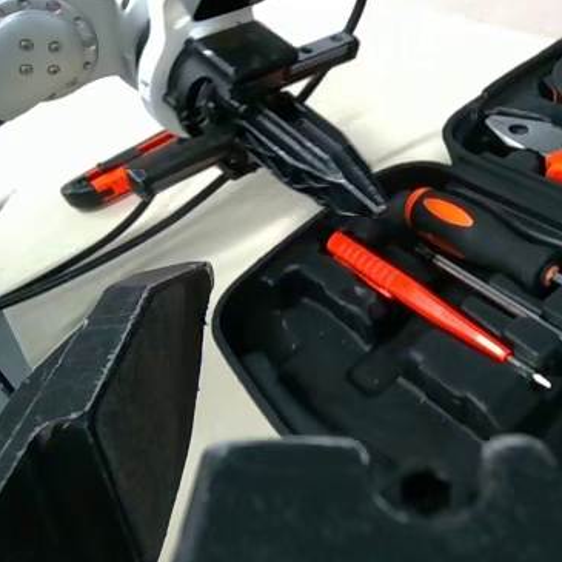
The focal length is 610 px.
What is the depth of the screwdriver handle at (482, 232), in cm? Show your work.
Actual span ~ 2.4 cm
Edges: (468, 261), (492, 214)
Span in the image = sqrt((492 - 468)**2 + (261 - 214)**2) = 53 px
Distance = focal length * actual span / span in the image = 610 * 2.4 / 53 = 27.6 cm
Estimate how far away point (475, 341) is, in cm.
22.6
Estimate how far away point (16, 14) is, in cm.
24.7
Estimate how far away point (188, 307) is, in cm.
9.0
